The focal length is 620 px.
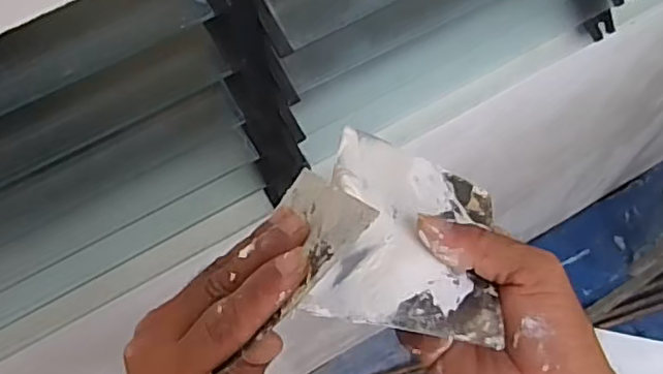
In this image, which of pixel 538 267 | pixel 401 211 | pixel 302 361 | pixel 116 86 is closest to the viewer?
pixel 538 267

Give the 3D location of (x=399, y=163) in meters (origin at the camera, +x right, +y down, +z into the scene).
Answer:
(0.039, -0.013, 0.353)

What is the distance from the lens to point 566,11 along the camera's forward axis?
101.0cm

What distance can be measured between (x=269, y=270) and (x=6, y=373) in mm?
1350

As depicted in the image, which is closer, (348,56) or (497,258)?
(497,258)

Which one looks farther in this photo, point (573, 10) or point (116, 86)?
point (573, 10)

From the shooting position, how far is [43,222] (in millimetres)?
835

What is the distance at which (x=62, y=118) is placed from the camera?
73.8 centimetres

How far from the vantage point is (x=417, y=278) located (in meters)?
0.287

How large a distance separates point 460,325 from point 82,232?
72.7 centimetres

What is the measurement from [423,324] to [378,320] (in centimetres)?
2.2

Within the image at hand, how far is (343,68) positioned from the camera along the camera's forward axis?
0.760 m

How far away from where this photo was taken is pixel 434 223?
30.2cm

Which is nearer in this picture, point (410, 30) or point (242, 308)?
point (242, 308)

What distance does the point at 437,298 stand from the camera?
28.2 cm

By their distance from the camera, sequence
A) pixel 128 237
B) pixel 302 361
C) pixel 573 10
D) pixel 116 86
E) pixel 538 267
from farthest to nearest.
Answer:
pixel 302 361
pixel 573 10
pixel 128 237
pixel 116 86
pixel 538 267

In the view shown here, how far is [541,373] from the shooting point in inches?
11.26

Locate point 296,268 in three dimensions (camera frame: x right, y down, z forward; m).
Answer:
(-0.015, 0.034, 0.260)

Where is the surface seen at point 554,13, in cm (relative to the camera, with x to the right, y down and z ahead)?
(35.8, -27.9, 99.7)

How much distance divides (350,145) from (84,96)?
1.600ft

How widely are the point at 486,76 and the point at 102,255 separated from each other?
0.667m

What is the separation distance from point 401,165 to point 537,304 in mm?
109

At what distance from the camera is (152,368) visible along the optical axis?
10.64 inches
